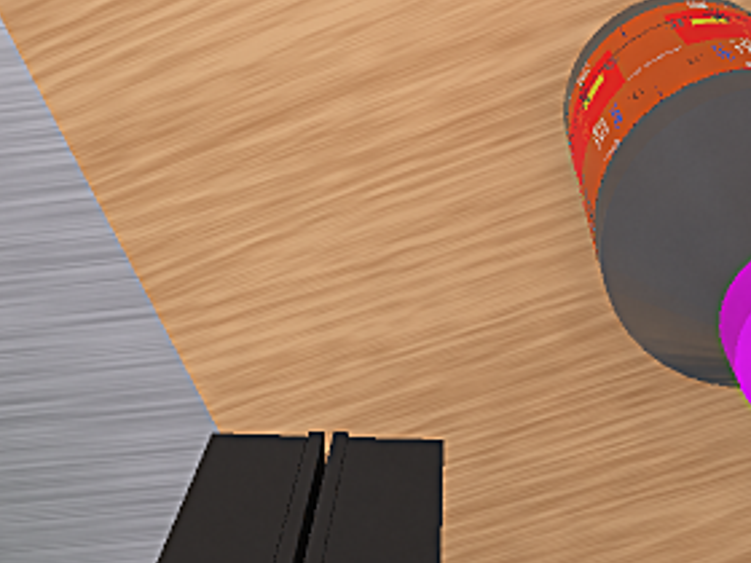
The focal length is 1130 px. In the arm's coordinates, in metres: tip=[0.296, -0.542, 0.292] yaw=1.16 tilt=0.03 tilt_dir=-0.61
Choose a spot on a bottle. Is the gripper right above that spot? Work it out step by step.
Bottle: at (749, 213)
Spot straight below the gripper: (416, 90)
Gap right in the image ~ 0.063 m
Gap up in the image ~ 0.012 m, ignoring height (the point only appears below the landing spot because of the viewpoint)
Image right, in the arm's axes = (cos(yaw), sin(yaw)) = (cos(1.16), sin(1.16)) = (0.399, 0.917)
Image up, in the arm's axes = (-sin(yaw), cos(yaw)) = (-0.917, 0.399)
Move = gap right * image right + gap up * image up = 0.063 * (0.399, 0.917) + 0.012 * (-0.917, 0.399) = (0.014, 0.063) m
Target = tip + move = (0.296, -0.542) + (0.014, 0.063) = (0.310, -0.479) m
Distance to move = sqrt(0.014**2 + 0.063**2) = 0.065 m
Lined up (within 0.02 m)? 0.065 >= 0.02, so no
